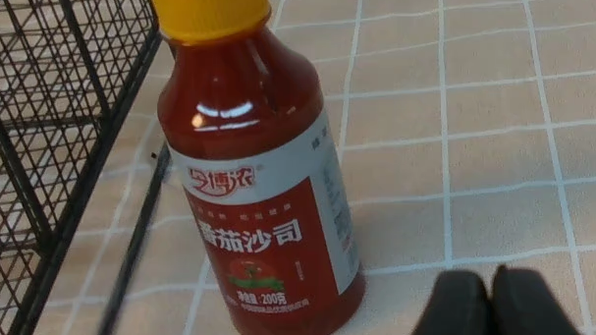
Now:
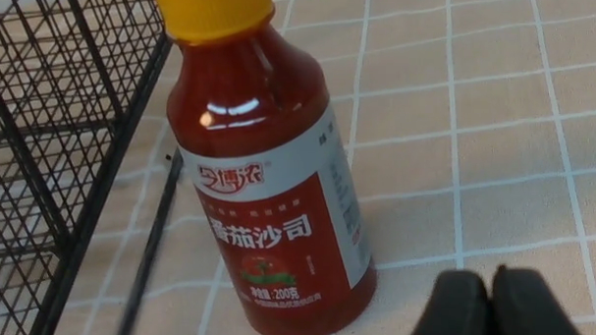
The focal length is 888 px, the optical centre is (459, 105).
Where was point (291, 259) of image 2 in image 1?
[279, 264]
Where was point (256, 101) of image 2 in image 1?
[250, 104]
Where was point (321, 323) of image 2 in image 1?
[308, 329]
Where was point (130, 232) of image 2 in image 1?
[112, 230]
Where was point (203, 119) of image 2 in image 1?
[195, 120]
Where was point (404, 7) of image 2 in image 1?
[396, 9]
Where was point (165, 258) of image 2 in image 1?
[149, 259]
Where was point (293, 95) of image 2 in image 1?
[287, 99]
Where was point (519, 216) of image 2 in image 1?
[510, 225]
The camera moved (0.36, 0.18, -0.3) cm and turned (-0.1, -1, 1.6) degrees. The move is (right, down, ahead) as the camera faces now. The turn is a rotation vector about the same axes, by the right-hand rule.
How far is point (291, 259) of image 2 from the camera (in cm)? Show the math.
In image 1: (279, 264)
Lens distortion: small
Without the rotation = (279, 264) rotated by (0.1, 1, -1.6) degrees = (300, 267)
Shift in x = 300 - 291 = 9 px, too small to triangulate
Depth by eye ~ 29.3 cm
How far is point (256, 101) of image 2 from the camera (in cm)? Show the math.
In image 1: (250, 104)
Lens distortion: small
Without the rotation = (250, 104) rotated by (0.1, 1, -1.6) degrees = (266, 108)
Shift in x = 266 - 256 = 10 px
Pixels from centre = 266 - 459 = -193 px
Depth = (focal length * move right - pixels from centre * move ahead) / shift = (888 * 0.36 - (-193) * (-0.3)) / 10 = (319.68 - 57.9) / 10 = 261.78 / 10 = 26.2 cm
